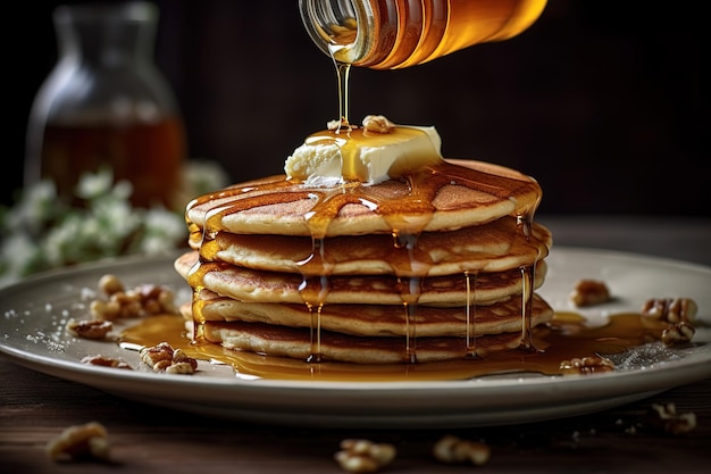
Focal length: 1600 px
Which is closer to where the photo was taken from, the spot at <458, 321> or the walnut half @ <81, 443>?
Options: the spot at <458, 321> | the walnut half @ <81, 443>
the walnut half @ <81, 443>

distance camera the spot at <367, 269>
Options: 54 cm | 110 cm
54 cm

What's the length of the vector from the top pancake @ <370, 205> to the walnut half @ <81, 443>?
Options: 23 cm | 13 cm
13 cm

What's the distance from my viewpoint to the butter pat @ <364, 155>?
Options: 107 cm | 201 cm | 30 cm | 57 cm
57 cm

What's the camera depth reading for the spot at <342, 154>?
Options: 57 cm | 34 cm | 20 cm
57 cm

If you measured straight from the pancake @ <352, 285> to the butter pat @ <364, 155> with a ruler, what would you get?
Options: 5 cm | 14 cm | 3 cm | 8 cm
5 cm

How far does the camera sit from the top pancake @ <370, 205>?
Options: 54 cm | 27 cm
54 cm

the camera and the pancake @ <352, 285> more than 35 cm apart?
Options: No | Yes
Yes

